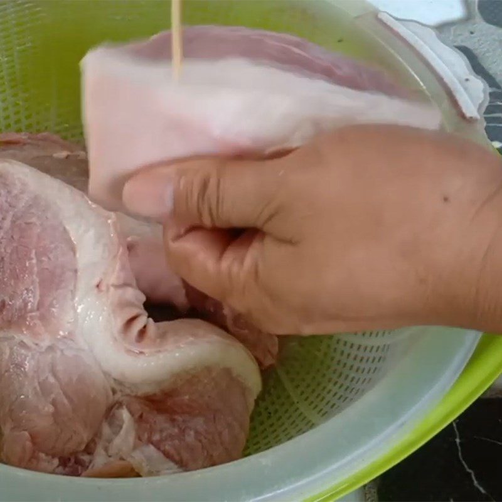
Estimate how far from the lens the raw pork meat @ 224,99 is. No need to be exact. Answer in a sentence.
Along the camera's viewing axis, the raw pork meat @ 224,99 is 39 centimetres out.

